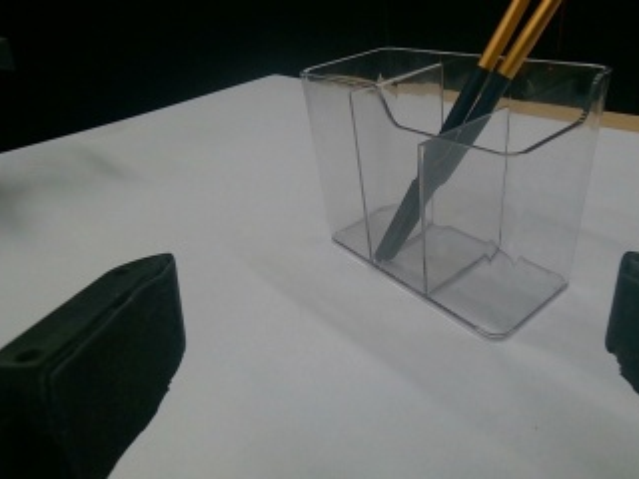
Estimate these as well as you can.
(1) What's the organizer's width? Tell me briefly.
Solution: Around 13.0cm across.
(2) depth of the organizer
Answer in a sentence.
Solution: Its depth is about 16.9cm.
